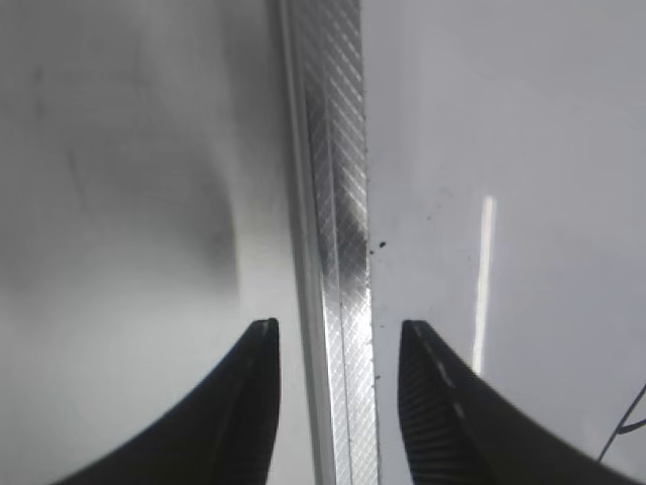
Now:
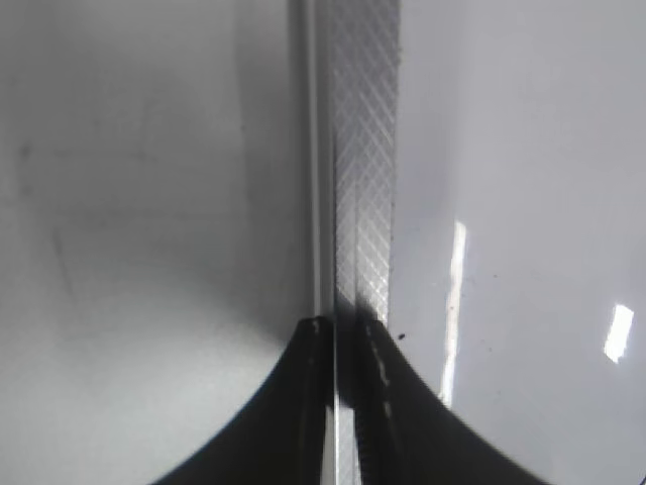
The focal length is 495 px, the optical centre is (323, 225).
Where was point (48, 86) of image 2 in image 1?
[55, 18]
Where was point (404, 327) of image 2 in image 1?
[384, 237]
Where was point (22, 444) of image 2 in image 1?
[53, 339]
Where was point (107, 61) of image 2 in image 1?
out of view
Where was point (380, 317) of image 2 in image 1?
[360, 226]
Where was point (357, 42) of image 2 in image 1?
out of view
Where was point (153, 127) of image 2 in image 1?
[147, 54]
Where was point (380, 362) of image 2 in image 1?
on the gripper
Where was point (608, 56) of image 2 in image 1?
out of view
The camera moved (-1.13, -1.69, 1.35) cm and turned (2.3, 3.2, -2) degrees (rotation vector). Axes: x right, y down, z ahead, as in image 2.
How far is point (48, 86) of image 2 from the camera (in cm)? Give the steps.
Same point in image 1: (55, 18)
Lens distortion: small
Corrected for the turn = (55, 18) rotated by (-2.3, -3.2, 2) degrees = (30, 25)
Disparity in y = 25 - 86 = -61 px
Pixels from centre = 25 - 225 = -200 px
Depth = (focal length * move down - pixels from centre * move ahead) / disparity = (495 * (-1.69) - (-200) * 1.35) / (-61) = (-836.55 - (-270)) / (-61) = -566.55 / (-61) = 9.3 cm
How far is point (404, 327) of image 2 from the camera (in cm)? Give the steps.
Same point in image 1: (384, 237)
Lens distortion: small
Corrected for the turn = (384, 237) rotated by (-2.3, -3.2, 2) degrees = (355, 258)
Disparity in y = 258 - 327 = -69 px
Pixels from centre = 258 - 225 = 33 px
Depth = (focal length * move down - pixels from centre * move ahead) / disparity = (495 * (-1.69) - 33 * 1.35) / (-69) = (-836.55 - 44.55) / (-69) = -881.1 / (-69) = 12.8 cm
